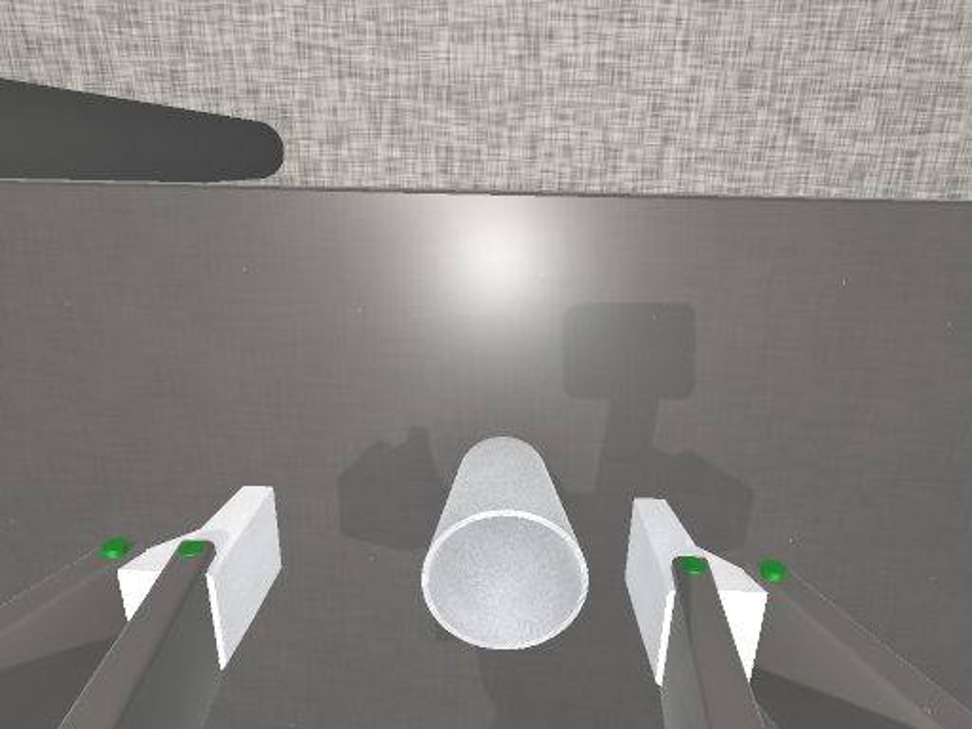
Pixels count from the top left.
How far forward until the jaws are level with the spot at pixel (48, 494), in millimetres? approximately 211 millimetres
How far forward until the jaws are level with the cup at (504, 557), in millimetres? approximately 173 millimetres
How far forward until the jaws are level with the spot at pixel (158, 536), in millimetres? approximately 212 millimetres
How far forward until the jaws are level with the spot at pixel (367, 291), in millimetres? approximately 215 millimetres
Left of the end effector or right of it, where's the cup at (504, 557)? right
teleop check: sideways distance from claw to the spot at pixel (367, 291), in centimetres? 6.5 centimetres left
